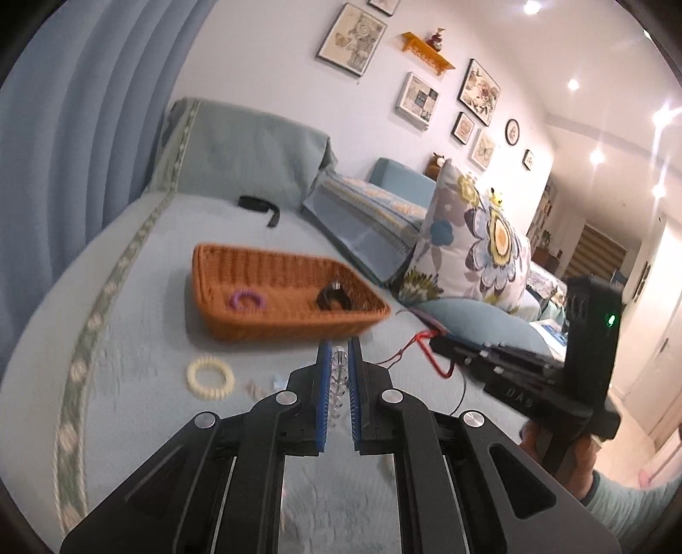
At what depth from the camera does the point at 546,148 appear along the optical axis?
2.220 metres

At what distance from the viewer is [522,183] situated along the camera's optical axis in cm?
230.1

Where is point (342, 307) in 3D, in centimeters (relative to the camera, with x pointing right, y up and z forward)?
(0.4, -4.3, 45.1)

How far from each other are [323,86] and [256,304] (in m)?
1.338

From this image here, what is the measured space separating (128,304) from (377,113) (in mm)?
1578

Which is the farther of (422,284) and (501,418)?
(422,284)

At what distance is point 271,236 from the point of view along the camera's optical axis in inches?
29.05

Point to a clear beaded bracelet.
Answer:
(340, 379)

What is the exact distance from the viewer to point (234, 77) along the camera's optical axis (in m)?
0.920

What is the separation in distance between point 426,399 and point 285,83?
1.447 m

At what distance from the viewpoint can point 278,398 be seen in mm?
78

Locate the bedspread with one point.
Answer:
[128, 405]

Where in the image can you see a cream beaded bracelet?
(210, 377)

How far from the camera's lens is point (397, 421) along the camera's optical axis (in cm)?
7.0

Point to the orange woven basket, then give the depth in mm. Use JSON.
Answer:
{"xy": [239, 318], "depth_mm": 260}

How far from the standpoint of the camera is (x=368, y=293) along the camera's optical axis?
0.448 m

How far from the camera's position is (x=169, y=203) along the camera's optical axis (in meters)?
0.748

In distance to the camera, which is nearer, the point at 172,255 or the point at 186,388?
the point at 186,388

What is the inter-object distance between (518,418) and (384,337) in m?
0.302

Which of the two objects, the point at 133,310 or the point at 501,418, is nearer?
the point at 133,310

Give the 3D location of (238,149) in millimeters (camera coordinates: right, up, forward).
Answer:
(-453, 591, 998)
